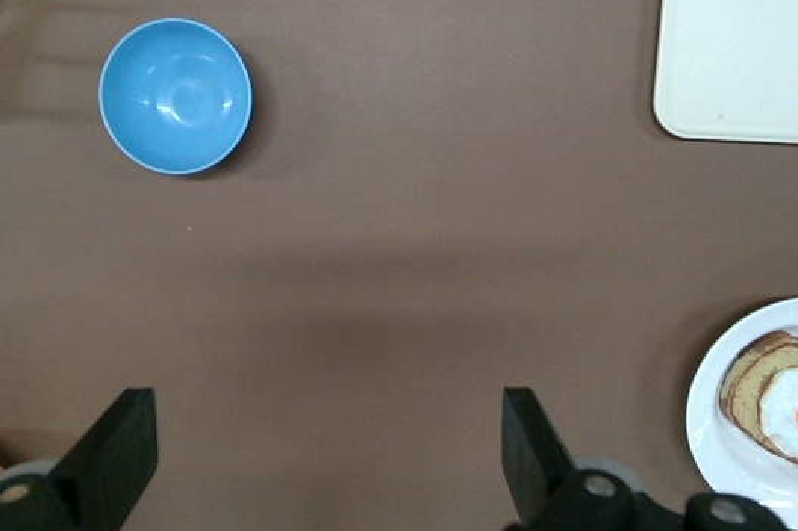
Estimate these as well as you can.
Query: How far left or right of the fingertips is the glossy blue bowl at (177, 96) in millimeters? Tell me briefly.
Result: Probably 169 mm left.
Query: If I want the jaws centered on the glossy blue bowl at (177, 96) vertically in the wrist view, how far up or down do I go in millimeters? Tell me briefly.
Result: Should be 106 mm up.
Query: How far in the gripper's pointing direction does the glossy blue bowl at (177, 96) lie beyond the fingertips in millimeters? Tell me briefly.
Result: Approximately 395 mm.
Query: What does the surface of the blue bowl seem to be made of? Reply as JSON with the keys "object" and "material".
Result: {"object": "blue bowl", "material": "glazed ceramic or glossy plastic"}
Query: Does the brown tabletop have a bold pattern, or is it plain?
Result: Plain, with soft shadows
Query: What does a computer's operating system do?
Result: It manages the computer's hardware and lets other programs run on it.
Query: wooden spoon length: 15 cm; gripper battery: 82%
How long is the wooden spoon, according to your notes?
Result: The wooden spoon is 15 cm long.
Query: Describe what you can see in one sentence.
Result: A brown surface holds a blue bowl, part of a white tray-like object, and a white plate with slices of what looks like bread or cake and something white on top, with two dark gripper fingers at the bottom edge.
